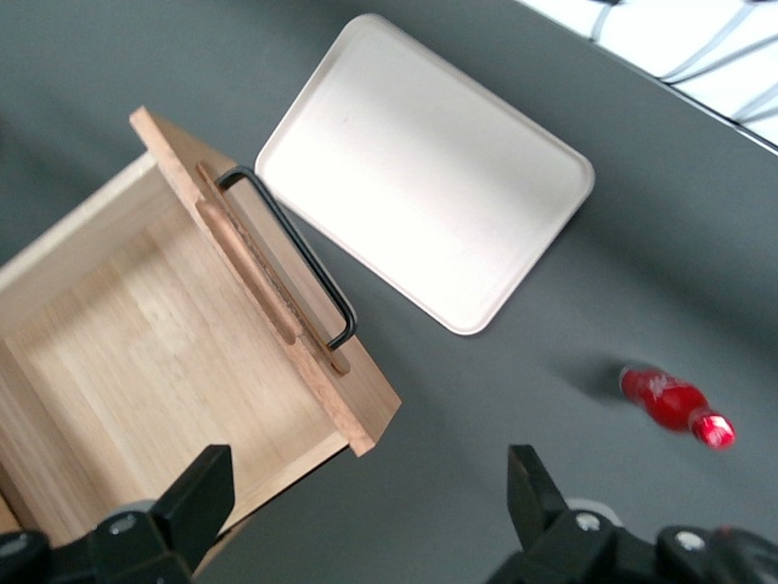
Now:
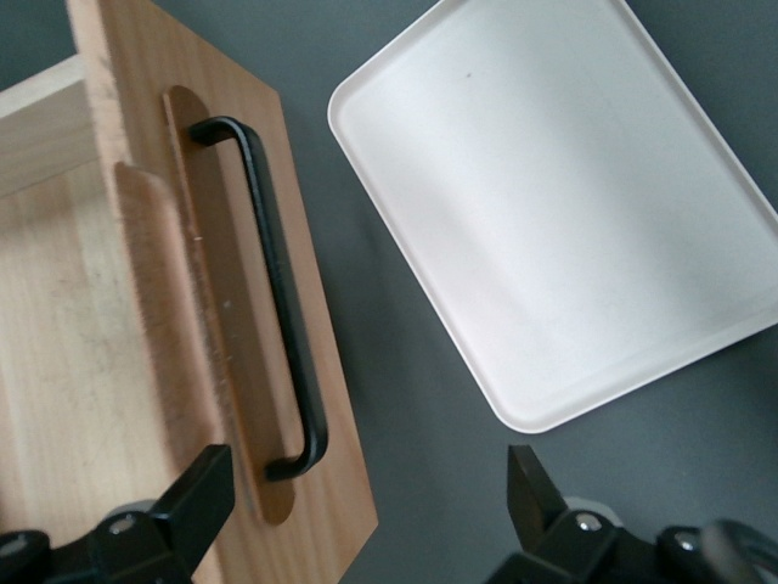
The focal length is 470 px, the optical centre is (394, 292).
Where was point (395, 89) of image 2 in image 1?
[299, 144]
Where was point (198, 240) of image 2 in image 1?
[246, 234]
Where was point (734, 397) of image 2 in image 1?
[584, 253]
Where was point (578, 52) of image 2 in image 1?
[408, 84]
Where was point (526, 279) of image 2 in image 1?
[433, 233]
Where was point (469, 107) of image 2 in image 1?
[353, 139]
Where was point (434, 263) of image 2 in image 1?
[369, 248]
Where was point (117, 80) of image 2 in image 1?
[181, 161]
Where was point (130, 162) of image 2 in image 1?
[204, 197]
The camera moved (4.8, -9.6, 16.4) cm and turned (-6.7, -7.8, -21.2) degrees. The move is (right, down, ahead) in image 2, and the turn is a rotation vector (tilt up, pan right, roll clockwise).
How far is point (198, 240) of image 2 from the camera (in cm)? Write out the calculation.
In image 1: (246, 234)
Lens distortion: small
Without the rotation = (246, 234) rotated by (6.7, 7.8, 21.2) degrees = (350, 142)
Shift in x = 350 - 198 = 152 px
Pixels from centre = 350 - 394 = -44 px
Depth = (focal length * move right - pixels from centre * move ahead) / shift = (470 * 4.8 - (-44) * 16.4) / 152 = (2256 - (-721.6)) / 152 = 2977.6 / 152 = 19.6 cm
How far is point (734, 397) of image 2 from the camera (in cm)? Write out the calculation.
In image 1: (584, 253)
Lens distortion: small
Without the rotation = (584, 253) rotated by (6.7, 7.8, 21.2) degrees = (676, 283)
Shift in y = 283 - 397 = -114 px
Pixels from centre = 283 - 292 = -9 px
Depth = (focal length * move down - pixels from centre * move ahead) / shift = (470 * (-9.6) - (-9) * 16.4) / (-114) = (-4512 - (-147.6)) / (-114) = -4364.4 / (-114) = 38.3 cm
